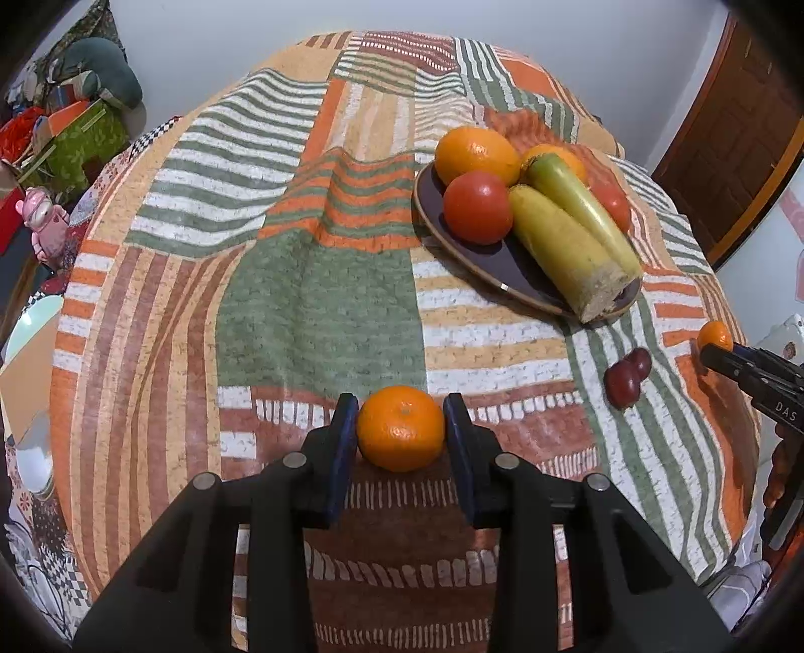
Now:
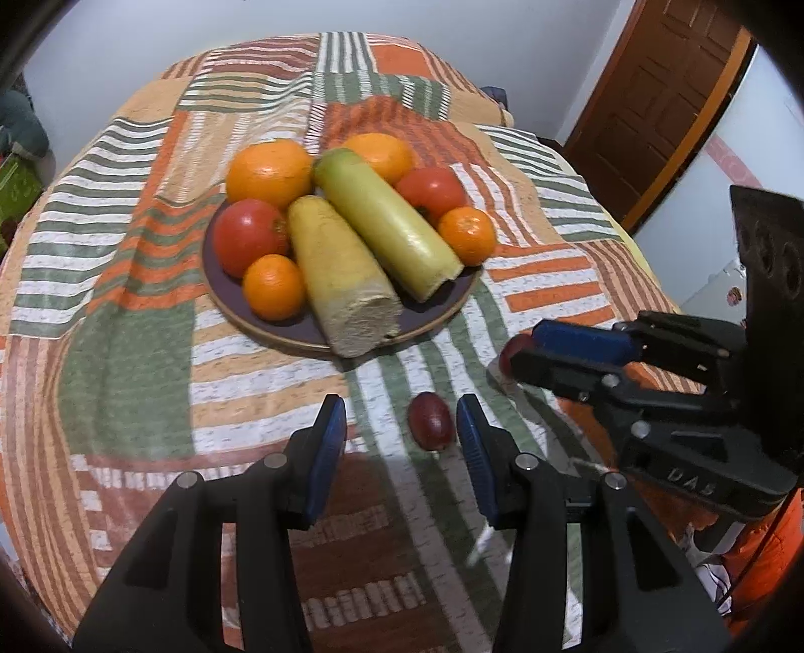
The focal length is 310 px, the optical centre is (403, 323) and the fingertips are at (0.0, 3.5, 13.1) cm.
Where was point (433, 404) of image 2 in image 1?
[629, 371]
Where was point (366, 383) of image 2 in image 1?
[579, 348]
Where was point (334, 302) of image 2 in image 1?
[595, 272]
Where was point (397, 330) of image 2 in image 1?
[611, 307]
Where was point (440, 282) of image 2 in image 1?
[634, 279]
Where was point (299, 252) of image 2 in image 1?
[538, 229]
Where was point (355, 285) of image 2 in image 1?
[608, 264]
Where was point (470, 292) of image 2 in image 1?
[637, 294]
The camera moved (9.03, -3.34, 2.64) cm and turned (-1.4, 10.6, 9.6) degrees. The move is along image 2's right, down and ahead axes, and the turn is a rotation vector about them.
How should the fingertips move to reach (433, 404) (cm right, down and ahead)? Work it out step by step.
Same point in image 1: (629, 371)
Lens distortion: too large to triangulate
Depth by eye ≈ 13.5 cm
Right of the camera = (x - centre x) · depth / focal length = (433 - 403) · 13.5 / 310 = 1.3 cm
Down from the camera = (y - centre y) · depth / focal length = (404 - 323) · 13.5 / 310 = 3.5 cm
From the fingertips = (right, down, depth) - fingertips = (1.3, 3.5, 13.5) - (0.0, 3.5, 13.1) = (1.3, 0.0, 0.4) cm
Between the fingers? yes
